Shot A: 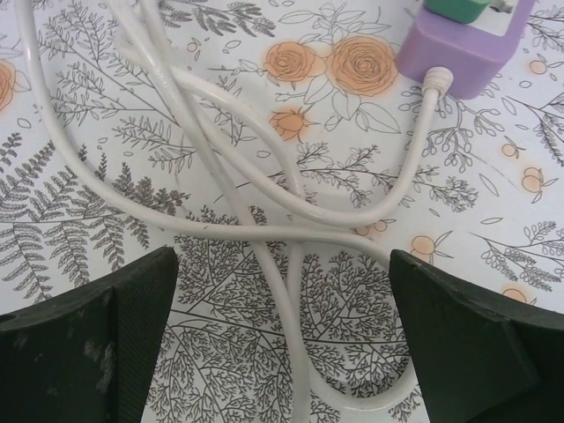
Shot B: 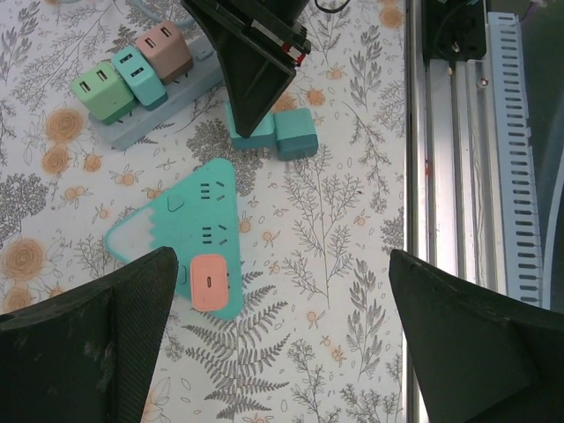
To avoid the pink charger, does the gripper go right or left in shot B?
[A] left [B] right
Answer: B
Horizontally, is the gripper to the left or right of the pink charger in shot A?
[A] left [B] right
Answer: A
